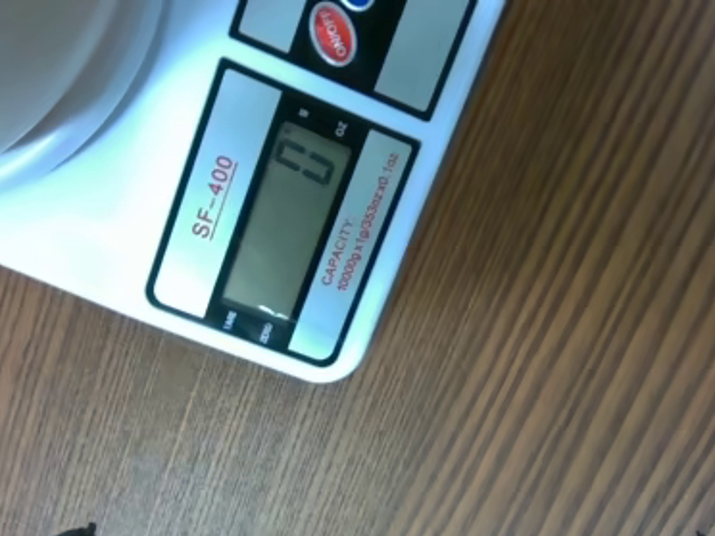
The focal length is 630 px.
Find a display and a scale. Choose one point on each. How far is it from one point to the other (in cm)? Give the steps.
Display: pixel (306, 164), depth ≈ 16.5 cm
Scale: pixel (221, 221), depth ≈ 16.7 cm
Gap across the image ≈ 2.7 cm
Depth gap = 16.7 - 16.5 = 0.2 cm
Straight-line distance = sqrt(gap across the image^2 + depth gap^2) = sqrt(2.7^2 + 0.2^2) = 2.7 cm
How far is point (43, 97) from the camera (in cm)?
12.2
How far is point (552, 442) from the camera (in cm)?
19.7
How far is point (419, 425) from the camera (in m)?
0.197
